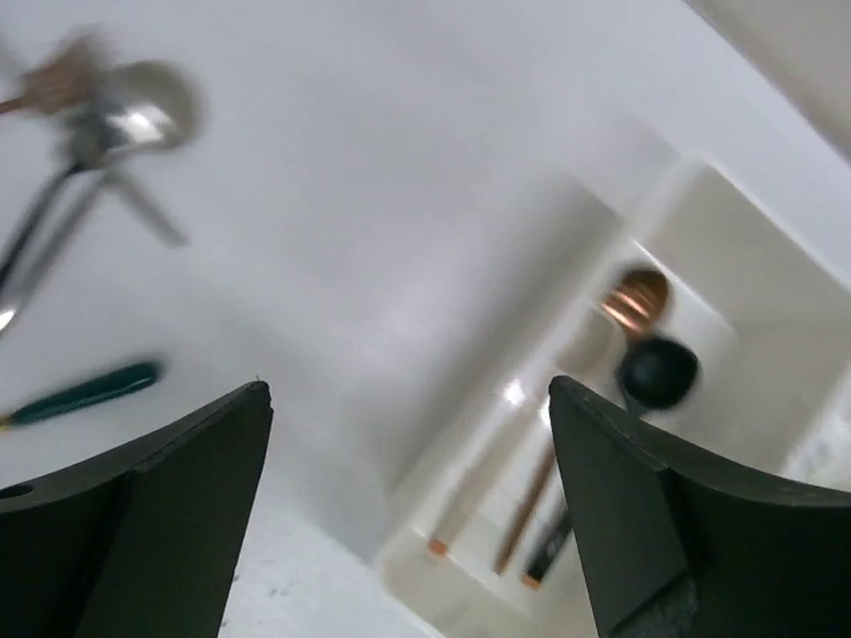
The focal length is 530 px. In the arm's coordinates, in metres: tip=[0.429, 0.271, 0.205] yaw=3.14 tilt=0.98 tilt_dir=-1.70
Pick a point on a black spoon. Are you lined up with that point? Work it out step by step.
Black spoon: at (657, 372)
Where the gripper would land if it went straight down: (370, 382)
Error right in the picture: about 0.172 m
Error up in the picture: about 0.003 m
Picture right, in the arm's axes = (cos(yaw), sin(yaw)) = (cos(3.14), sin(3.14)) = (-1.000, 0.002)
Picture up, in the arm's axes = (-sin(yaw), cos(yaw)) = (-0.002, -1.000)
Move = error right * picture right + error up * picture up = 0.172 * (-1.000, 0.002) + 0.003 * (-0.002, -1.000) = (-0.172, -0.003) m
New position = tip + move = (0.429, 0.271) + (-0.172, -0.003) = (0.257, 0.268) m
Distance to move = sqrt((-0.172)^2 + (-0.003)^2) = 0.172 m
Lined up (within 0.02 m)? 0.172 >= 0.02, so no
